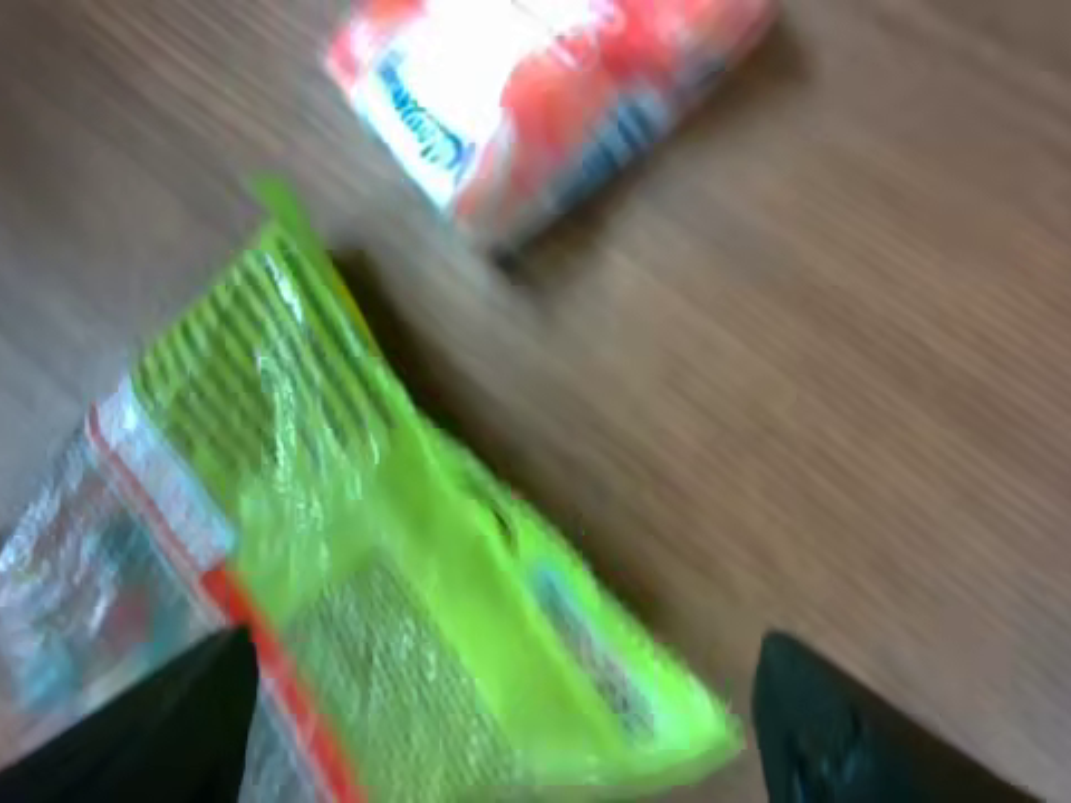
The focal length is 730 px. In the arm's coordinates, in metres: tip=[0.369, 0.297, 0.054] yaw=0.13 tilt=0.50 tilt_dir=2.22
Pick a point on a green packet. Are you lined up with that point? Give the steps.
Green packet: at (259, 498)
Spot straight below the gripper: (564, 584)
Gap right in the picture ≈ -0.069 m
Gap up in the picture ≈ 0.013 m
Picture right, in the arm's axes = (cos(yaw), sin(yaw)) = (cos(0.13), sin(0.13)) = (0.992, 0.130)
Picture up, in the arm's axes = (-sin(yaw), cos(yaw)) = (-0.130, 0.992)
Move = gap right * picture right + gap up * picture up = -0.069 * (0.992, 0.130) + 0.013 * (-0.130, 0.992) = (-0.070, 0.004) m
Target = tip + move = (0.369, 0.297) + (-0.070, 0.004) = (0.299, 0.301) m
Length of the move = sqrt((-0.070)^2 + 0.004^2) = 0.070 m
Lined up (within 0.02 m)? 0.070 >= 0.02, so no
